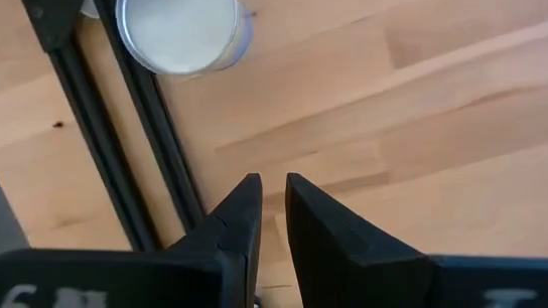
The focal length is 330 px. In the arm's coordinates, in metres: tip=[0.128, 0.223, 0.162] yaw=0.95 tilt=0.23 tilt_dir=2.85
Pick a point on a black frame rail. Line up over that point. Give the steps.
Black frame rail: at (154, 118)
Spot straight below the gripper: (268, 126)
Gap right in the picture ~ -0.096 m
Gap up in the picture ~ 0.007 m
Picture right, in the arm's axes = (cos(yaw), sin(yaw)) = (cos(0.95), sin(0.95)) = (0.582, 0.813)
Picture up, in the arm's axes = (-sin(yaw), cos(yaw)) = (-0.813, 0.582)
Move = gap right * picture right + gap up * picture up = -0.096 * (0.582, 0.813) + 0.007 * (-0.813, 0.582) = (-0.062, -0.074) m
New position = tip + move = (0.128, 0.223) + (-0.062, -0.074) = (0.066, 0.149) m
Distance to move = sqrt((-0.062)**2 + (-0.074)**2) = 0.097 m
Already lined up (within 0.02 m)? 0.097 >= 0.02, so no
